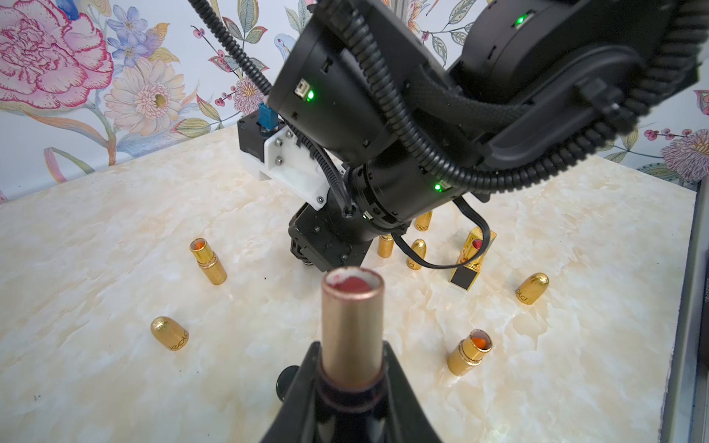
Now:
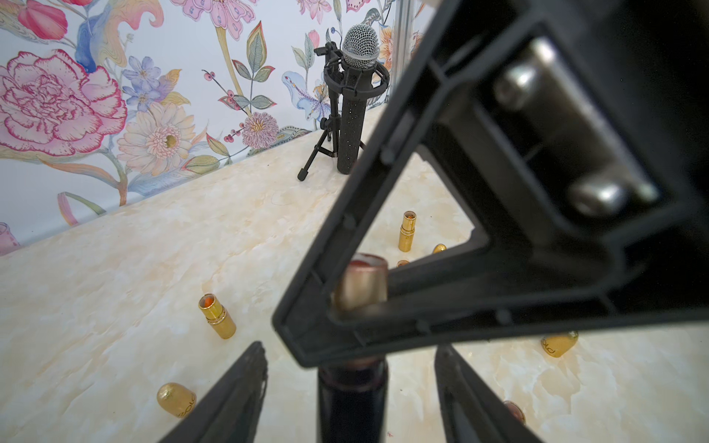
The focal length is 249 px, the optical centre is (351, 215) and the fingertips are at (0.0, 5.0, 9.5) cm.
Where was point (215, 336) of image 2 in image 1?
[207, 282]
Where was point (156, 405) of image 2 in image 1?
[150, 338]
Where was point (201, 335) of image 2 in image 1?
[193, 281]
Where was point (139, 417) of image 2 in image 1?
[134, 350]
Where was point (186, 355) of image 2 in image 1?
[178, 298]
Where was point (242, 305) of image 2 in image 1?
[233, 256]
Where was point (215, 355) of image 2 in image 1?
[206, 299]
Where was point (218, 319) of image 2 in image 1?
[210, 263]
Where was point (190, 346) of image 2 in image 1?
[183, 290]
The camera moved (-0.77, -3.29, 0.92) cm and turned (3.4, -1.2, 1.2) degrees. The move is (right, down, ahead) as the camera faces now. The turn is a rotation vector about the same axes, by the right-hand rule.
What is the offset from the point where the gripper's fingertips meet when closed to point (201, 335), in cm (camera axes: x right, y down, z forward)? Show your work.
Same point in image 1: (193, 281)
Lens distortion: small, but non-square pixels can throw off triangulation
Estimated depth: about 27.9 cm
Right of the camera: about -16.8 cm
Down from the camera: about 12.6 cm
From the fingertips = (right, down, depth) - fingertips = (-16.8, 12.6, 27.9) - (0.0, 5.0, 9.5) = (-16.8, 7.6, 18.4) cm
Between the fingers? no
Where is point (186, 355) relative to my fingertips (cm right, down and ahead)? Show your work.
Same point in image 1: (178, 298)
Lens distortion: small, but non-square pixels can throw off triangulation
Estimated depth: about 26.4 cm
Right of the camera: about -17.5 cm
Down from the camera: about 14.0 cm
From the fingertips = (right, down, depth) - fingertips = (-17.5, 14.0, 26.4) - (0.0, 5.0, 9.5) = (-17.5, 9.0, 16.9) cm
Between the fingers? no
